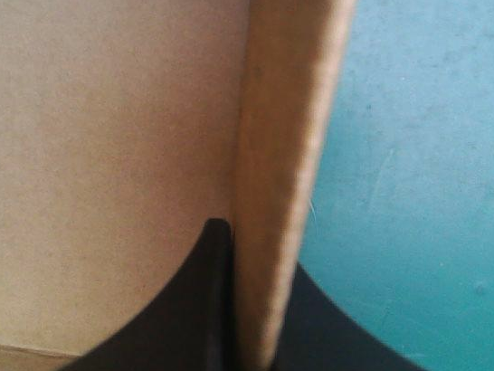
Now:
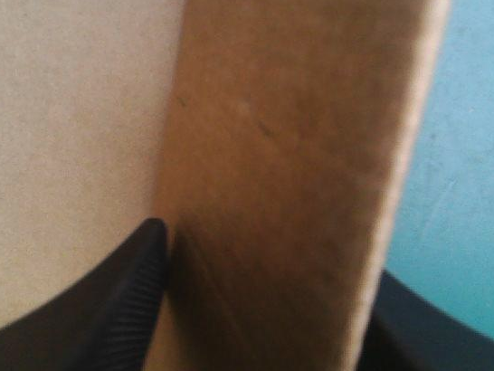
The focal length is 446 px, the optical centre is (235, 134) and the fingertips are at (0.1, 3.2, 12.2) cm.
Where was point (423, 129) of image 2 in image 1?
[358, 101]
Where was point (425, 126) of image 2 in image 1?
[360, 98]
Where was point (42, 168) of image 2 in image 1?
[18, 176]
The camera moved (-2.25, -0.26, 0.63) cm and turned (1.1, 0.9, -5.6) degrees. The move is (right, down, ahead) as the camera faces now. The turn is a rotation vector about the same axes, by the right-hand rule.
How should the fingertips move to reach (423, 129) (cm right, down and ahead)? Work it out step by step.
In image 1: (358, 101)
Lens distortion: small
Without the rotation = (358, 101) rotated by (-1.1, -0.9, 5.6) degrees = (353, 121)
Disparity in x = 353 - 423 = -70 px
Pixels from centre = 353 - 235 = 118 px
Depth = (focal length × move right - pixels from centre × move ahead) / disparity = (446 × (-2.25) - 118 × 0.63) / (-70) = (-1003.5 - 74.34) / (-70) = -1077.84 / (-70) = 15.4 cm
Right of the camera = (x - centre x) × depth / focal length = (423 - 235) × 15.4 / 446 = 6.5 cm
Down from the camera = (y - centre y) × depth / focal length = (129 - 134) × 15.4 / 446 = -0.2 cm
Offset = (right, down, depth) - fingertips = (6.5, -0.2, 15.4) - (0.1, 3.2, 12.2) = (6.4, -3.4, 3.2) cm
Between the fingers? no
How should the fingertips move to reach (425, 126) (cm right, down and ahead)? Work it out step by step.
In image 1: (360, 98)
Lens distortion: small
Without the rotation = (360, 98) rotated by (-1.1, -0.9, 5.6) degrees = (355, 119)
Disparity in x = 355 - 425 = -70 px
Pixels from centre = 355 - 235 = 120 px
Depth = (focal length × move right - pixels from centre × move ahead) / disparity = (446 × (-2.25) - 120 × 0.63) / (-70) = (-1003.5 - 75.6) / (-70) = -1079.1 / (-70) = 15.4 cm
Right of the camera = (x - centre x) × depth / focal length = (425 - 235) × 15.4 / 446 = 6.6 cm
Down from the camera = (y - centre y) × depth / focal length = (126 - 134) × 15.4 / 446 = -0.3 cm
Offset = (right, down, depth) - fingertips = (6.6, -0.3, 15.4) - (0.1, 3.2, 12.2) = (6.5, -3.5, 3.2) cm
Between the fingers? no
